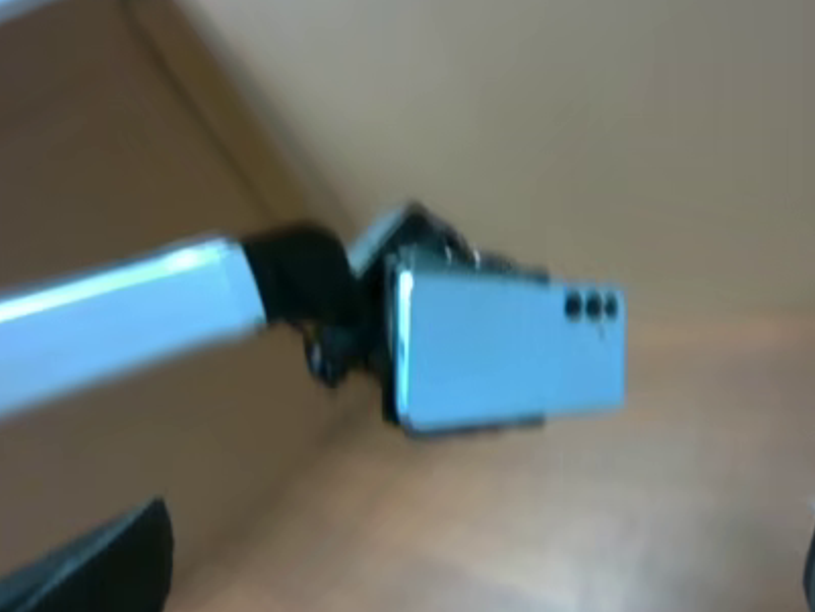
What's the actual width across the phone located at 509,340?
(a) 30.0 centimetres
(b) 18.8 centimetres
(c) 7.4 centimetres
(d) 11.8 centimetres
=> c
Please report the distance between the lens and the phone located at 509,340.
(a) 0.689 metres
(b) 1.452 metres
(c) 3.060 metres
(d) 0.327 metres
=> d
